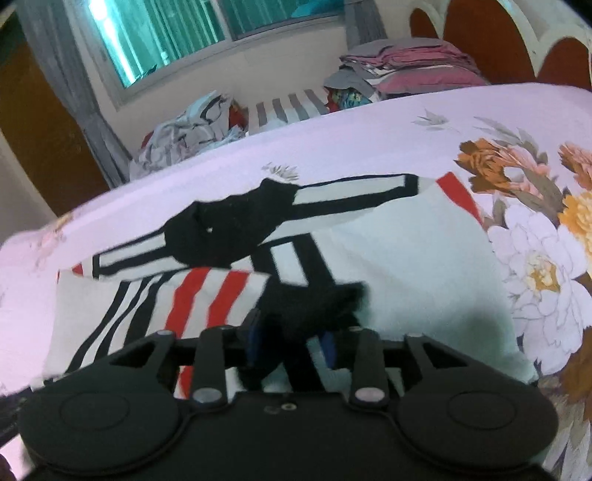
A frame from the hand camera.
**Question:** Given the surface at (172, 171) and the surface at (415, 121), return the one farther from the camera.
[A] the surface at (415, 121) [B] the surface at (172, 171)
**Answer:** B

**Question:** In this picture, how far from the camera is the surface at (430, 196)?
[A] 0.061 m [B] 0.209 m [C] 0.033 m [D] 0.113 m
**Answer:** B

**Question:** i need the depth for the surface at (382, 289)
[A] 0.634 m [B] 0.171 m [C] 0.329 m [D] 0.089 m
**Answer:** B

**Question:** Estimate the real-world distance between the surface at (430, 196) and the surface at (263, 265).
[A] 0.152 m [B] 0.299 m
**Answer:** A

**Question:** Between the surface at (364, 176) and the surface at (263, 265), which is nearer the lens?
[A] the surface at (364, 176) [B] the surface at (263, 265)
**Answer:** B

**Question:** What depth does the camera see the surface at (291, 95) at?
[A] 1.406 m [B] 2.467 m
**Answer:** A

